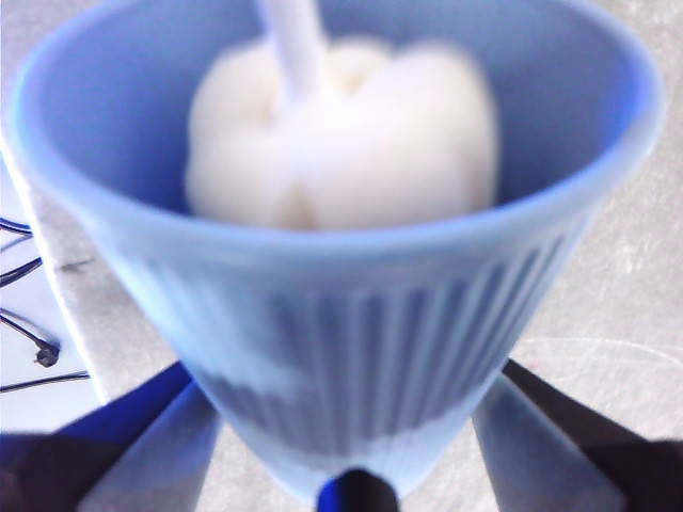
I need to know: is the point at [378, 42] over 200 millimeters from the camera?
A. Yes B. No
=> B. No
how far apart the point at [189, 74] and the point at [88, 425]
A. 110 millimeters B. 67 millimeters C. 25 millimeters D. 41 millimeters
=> B. 67 millimeters
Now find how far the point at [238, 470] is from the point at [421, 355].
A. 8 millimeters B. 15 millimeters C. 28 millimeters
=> C. 28 millimeters
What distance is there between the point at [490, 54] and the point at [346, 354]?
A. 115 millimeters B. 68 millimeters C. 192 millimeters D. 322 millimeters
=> B. 68 millimeters
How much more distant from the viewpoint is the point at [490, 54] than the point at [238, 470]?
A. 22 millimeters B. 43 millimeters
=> B. 43 millimeters
